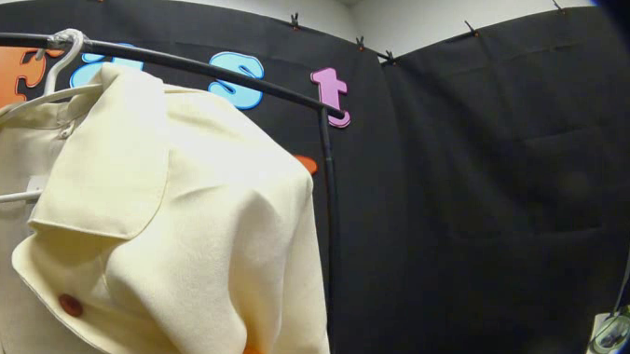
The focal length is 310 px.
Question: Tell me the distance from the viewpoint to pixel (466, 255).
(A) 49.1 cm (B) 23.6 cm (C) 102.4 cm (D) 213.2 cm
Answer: C

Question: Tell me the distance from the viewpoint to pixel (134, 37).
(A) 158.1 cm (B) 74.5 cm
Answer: B

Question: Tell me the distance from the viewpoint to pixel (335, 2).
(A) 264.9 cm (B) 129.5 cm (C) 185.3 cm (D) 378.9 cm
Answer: A

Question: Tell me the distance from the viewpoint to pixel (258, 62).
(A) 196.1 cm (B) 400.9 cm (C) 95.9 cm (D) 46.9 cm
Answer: C

